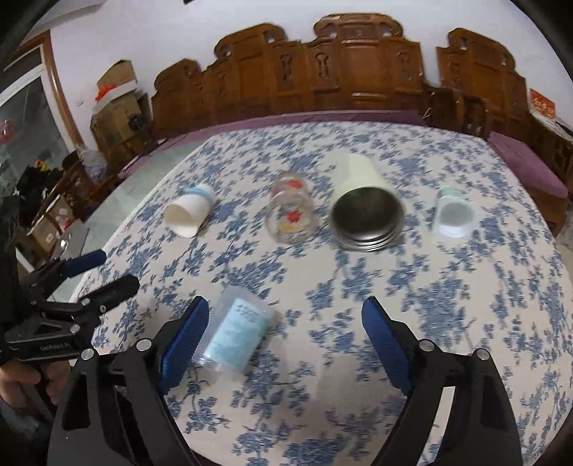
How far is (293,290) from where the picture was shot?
25.0 centimetres

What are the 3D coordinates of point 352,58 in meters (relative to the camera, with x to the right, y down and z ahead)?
(0.381, -1.039, 0.889)

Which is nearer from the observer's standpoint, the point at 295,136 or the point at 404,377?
the point at 404,377

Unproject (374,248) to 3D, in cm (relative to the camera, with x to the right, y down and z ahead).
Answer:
(11.1, 0.9, 26.0)

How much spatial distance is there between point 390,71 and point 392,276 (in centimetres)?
126.0

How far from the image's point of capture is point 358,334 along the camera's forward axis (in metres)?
0.20

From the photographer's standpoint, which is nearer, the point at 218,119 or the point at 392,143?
the point at 392,143

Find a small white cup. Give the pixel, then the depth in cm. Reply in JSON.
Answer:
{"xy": [453, 217], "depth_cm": 22.9}

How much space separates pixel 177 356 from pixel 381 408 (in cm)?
17.8

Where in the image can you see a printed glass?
(292, 213)

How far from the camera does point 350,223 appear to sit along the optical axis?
0.877 feet

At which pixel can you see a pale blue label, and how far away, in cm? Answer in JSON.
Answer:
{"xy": [235, 335], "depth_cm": 17.1}

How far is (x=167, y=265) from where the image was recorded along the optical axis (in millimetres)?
322

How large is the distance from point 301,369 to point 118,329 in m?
0.28

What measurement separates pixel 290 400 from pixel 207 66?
1.83m

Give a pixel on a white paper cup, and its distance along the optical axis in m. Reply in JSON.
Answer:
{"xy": [188, 213], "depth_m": 0.325}

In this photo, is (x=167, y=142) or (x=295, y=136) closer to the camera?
(x=295, y=136)

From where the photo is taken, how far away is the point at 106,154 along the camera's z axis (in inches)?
50.15

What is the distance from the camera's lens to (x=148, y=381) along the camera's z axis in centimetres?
5.4

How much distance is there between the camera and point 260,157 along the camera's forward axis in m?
0.51

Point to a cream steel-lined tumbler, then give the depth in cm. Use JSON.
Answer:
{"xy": [365, 210], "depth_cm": 26.3}

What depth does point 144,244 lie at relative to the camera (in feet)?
1.24
